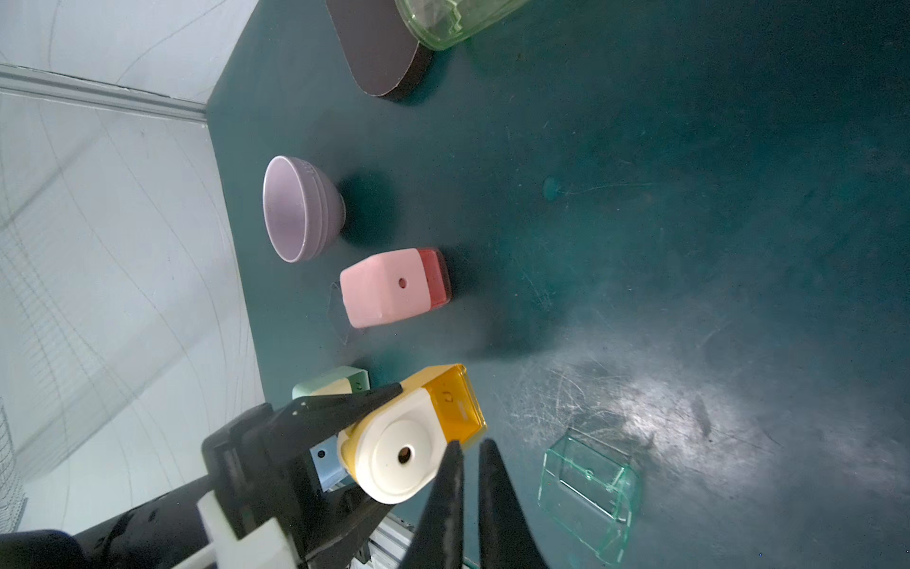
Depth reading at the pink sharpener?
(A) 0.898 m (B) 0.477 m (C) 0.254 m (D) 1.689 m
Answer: C
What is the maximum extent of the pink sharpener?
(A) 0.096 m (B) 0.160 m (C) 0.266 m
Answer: A
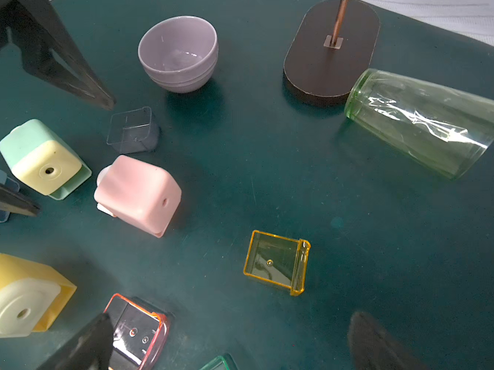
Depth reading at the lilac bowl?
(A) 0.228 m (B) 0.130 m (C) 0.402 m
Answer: C
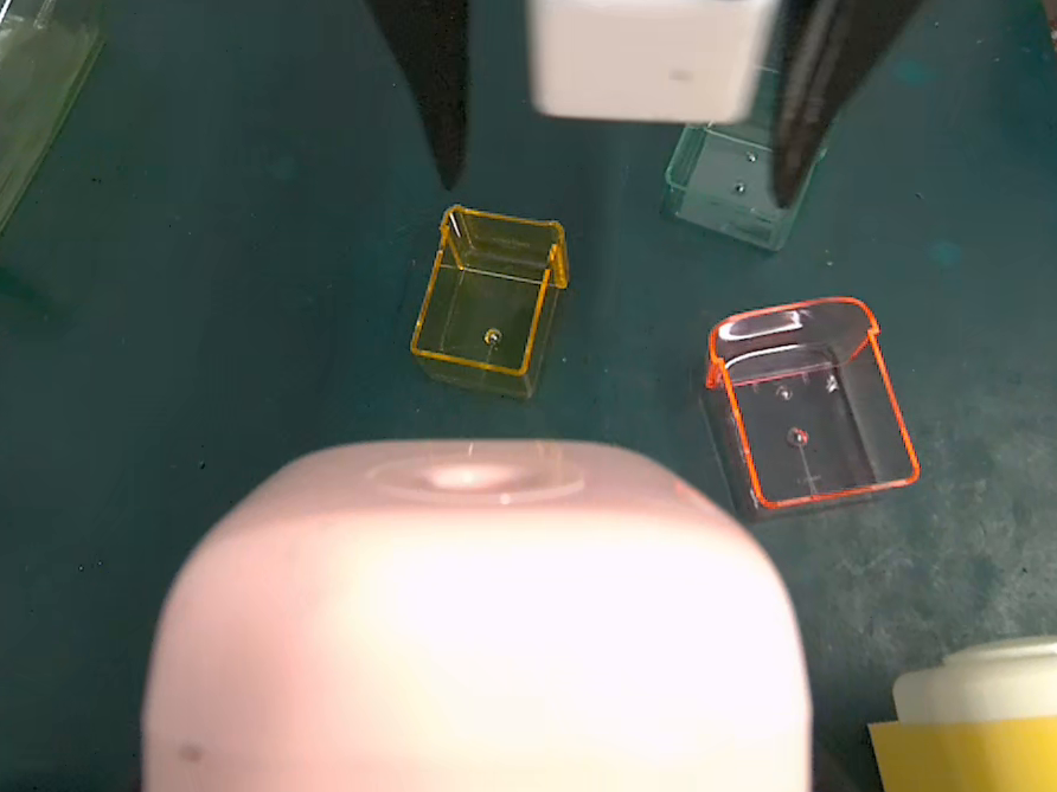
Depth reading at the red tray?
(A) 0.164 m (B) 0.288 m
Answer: B
